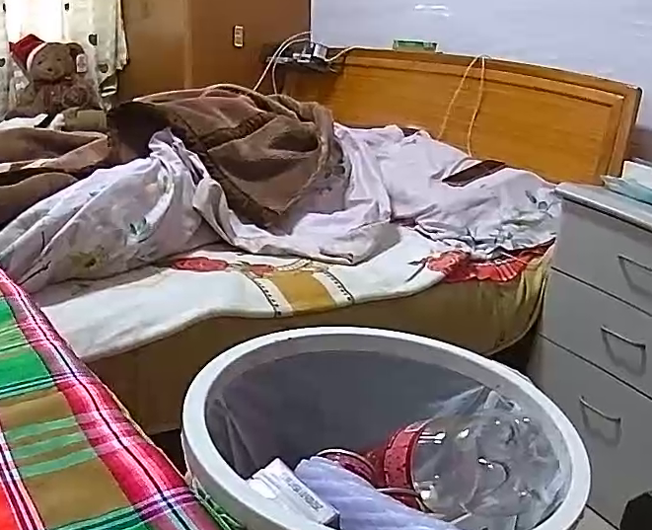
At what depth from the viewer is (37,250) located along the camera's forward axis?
0.729m

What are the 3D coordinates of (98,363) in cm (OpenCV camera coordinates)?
(-27.1, 11.4, 68.2)

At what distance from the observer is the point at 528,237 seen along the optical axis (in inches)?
48.03

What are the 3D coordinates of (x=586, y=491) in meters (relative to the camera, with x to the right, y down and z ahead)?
(0.145, 0.107, 0.288)

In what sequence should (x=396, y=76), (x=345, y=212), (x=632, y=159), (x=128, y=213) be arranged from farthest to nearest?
(x=396, y=76), (x=632, y=159), (x=345, y=212), (x=128, y=213)

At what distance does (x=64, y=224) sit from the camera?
76.0cm

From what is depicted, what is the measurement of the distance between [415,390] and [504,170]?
1.031 m

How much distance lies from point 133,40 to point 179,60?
48.6 centimetres

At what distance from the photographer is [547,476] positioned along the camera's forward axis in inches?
13.42

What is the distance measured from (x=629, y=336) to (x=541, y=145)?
642 millimetres

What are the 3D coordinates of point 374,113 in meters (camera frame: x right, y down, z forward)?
(0.179, -0.514, 2.008)

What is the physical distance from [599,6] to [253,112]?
98.4 cm

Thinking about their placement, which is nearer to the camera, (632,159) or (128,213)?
(128,213)

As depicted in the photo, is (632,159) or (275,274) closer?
(275,274)

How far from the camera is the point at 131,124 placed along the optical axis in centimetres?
110.3

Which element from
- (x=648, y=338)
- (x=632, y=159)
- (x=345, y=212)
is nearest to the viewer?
(x=648, y=338)

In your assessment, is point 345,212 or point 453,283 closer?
point 453,283

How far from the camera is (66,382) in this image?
340 mm

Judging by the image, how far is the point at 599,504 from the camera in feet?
3.461

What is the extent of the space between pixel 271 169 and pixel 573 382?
0.703m

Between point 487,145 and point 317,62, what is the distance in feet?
2.541

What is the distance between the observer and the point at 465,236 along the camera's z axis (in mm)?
1225

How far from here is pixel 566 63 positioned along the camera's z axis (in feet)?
4.952
